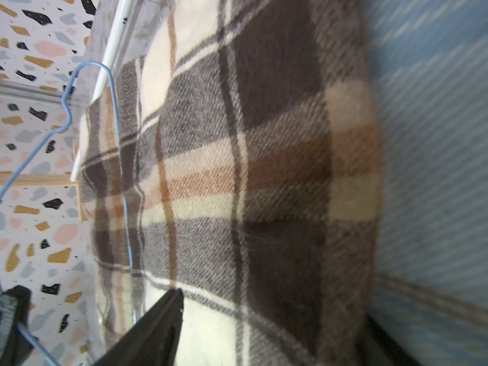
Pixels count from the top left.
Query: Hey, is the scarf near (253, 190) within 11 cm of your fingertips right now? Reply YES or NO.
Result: YES.
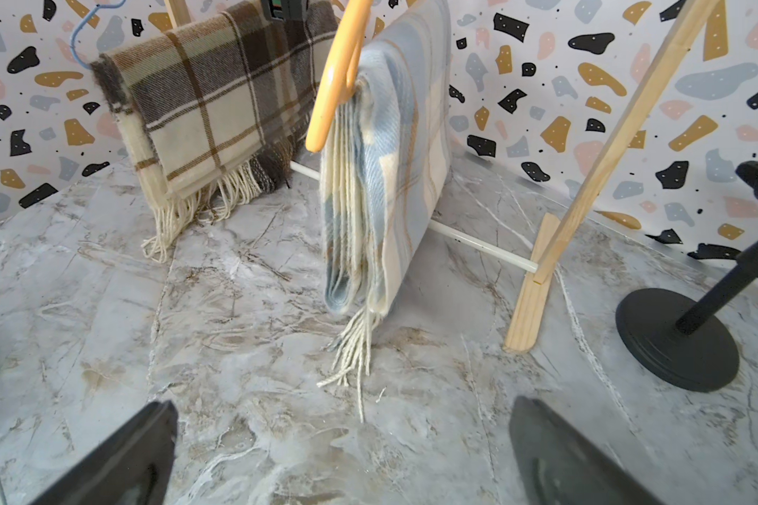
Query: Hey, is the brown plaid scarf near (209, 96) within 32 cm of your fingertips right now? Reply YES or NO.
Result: NO.
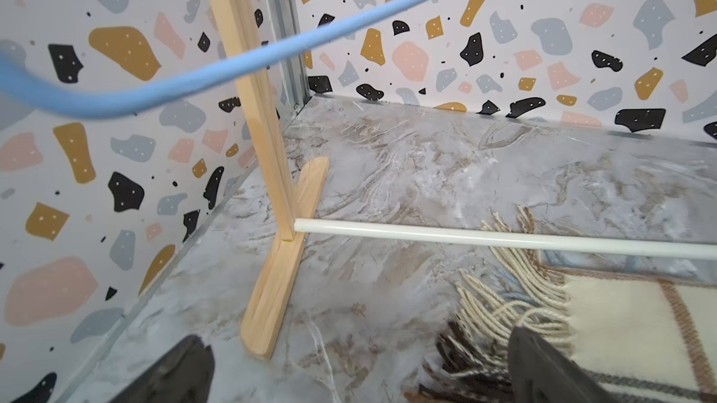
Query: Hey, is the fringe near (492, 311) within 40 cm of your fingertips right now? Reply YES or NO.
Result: YES.
